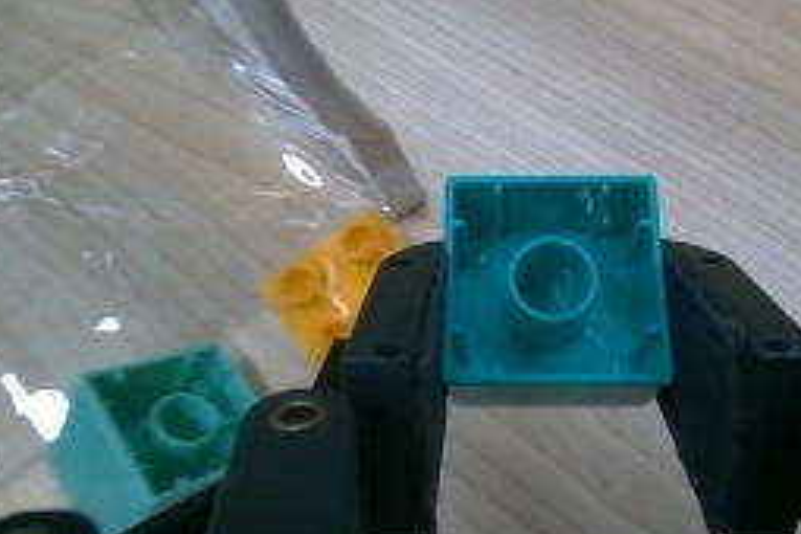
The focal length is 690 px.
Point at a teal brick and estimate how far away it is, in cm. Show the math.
Position in the image: (551, 287)
Opposite edges: (557, 177), (557, 400)
Apparent span = 400 - 177 = 223 px
True span: about 3.2 cm
Depth = focal length * true span / apparent span = 690 * 3.2 / 223 = 9.9 cm
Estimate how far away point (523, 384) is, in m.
0.090
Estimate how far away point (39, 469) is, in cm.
15.6
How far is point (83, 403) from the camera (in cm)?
13.2
